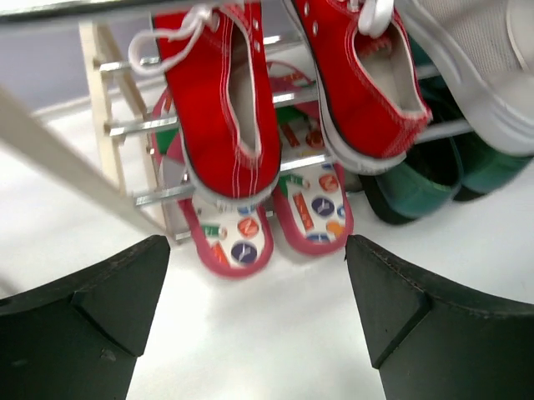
Q1. Which way would a fan aimed from the red sneaker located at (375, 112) at the sole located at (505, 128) push the air, right or left as seen by the camera?
A1. right

Q2. To shift the view from the sole toward the red sneaker, should the camera pan right or left?
A2. left

